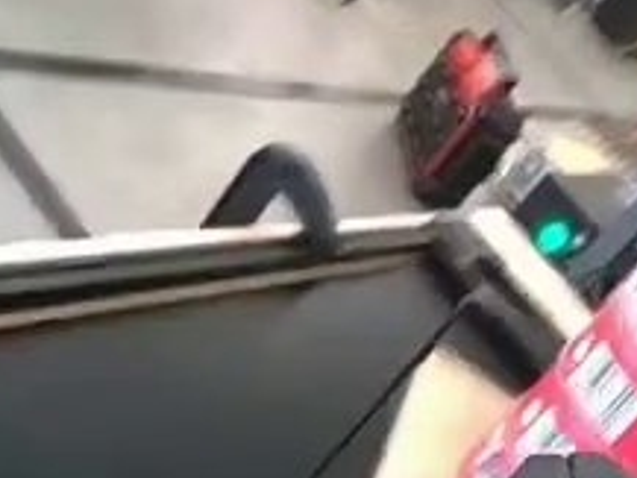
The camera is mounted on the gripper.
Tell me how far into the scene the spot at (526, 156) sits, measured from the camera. Around 2905 mm.
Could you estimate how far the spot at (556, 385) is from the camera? Around 313 mm.
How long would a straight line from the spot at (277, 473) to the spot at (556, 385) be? Around 241 mm.
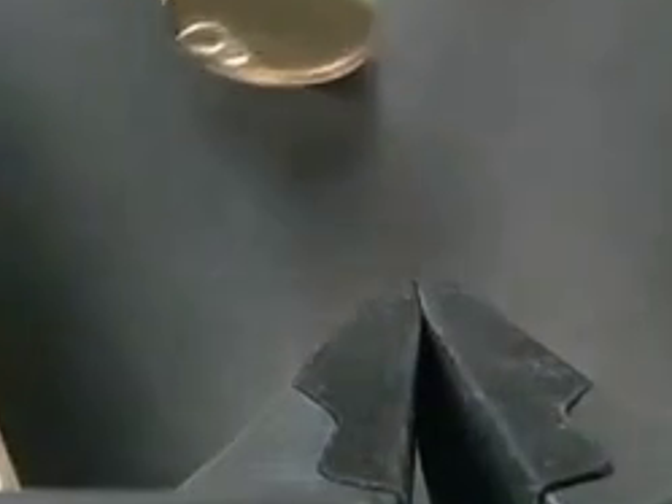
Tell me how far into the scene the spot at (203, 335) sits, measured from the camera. Around 358 mm.
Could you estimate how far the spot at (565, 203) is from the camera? Around 371 mm.
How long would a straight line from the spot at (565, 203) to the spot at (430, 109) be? Around 71 mm.
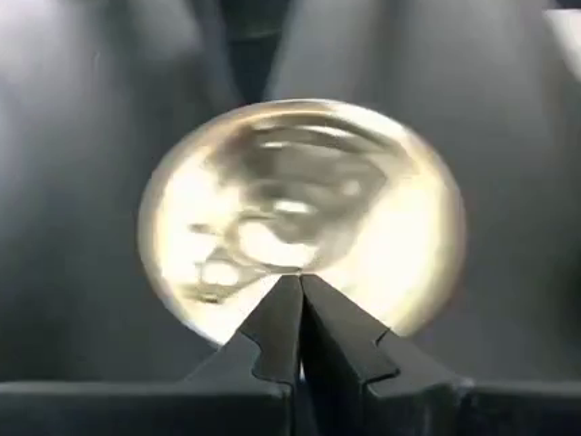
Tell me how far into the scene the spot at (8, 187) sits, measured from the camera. Around 191 mm.
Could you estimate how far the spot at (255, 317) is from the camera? Around 79 mm.
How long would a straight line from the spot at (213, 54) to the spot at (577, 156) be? Around 160 mm.
